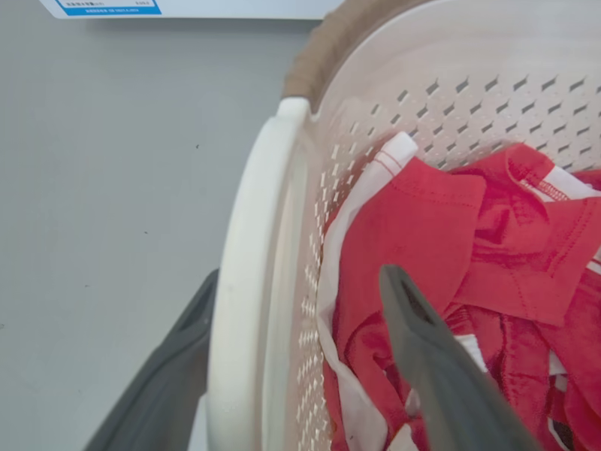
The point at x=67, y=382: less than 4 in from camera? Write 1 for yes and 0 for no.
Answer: 0
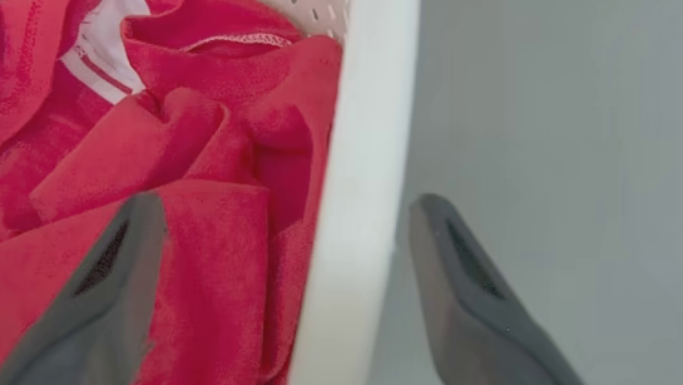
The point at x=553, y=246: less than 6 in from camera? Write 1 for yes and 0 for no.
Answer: 0
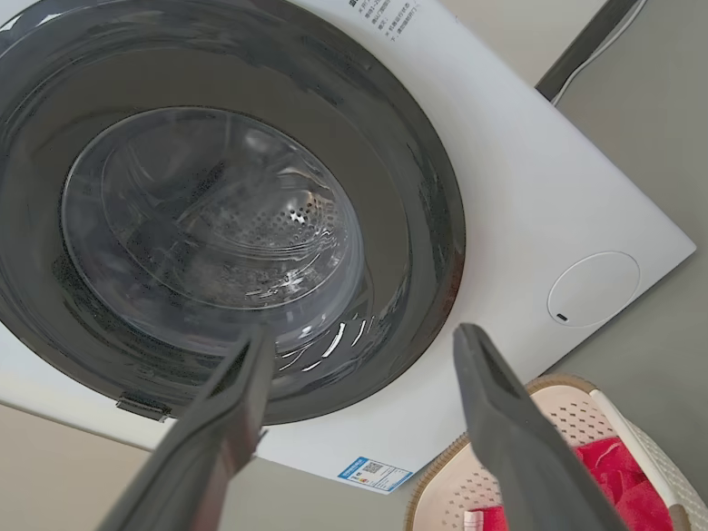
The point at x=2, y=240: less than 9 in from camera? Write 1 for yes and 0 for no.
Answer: 0
